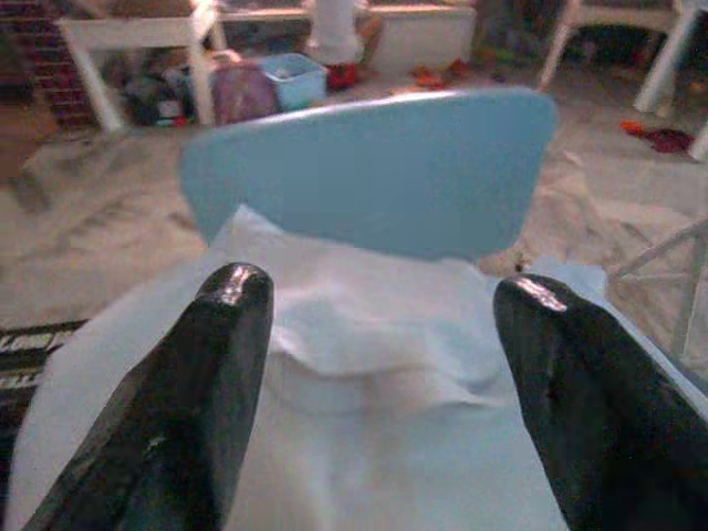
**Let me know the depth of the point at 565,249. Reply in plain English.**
I'd say 1.217 m.

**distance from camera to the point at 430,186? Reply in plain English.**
Maybe 0.456 m.

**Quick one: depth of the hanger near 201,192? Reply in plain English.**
This image doesn't seem to have a hanger in it.

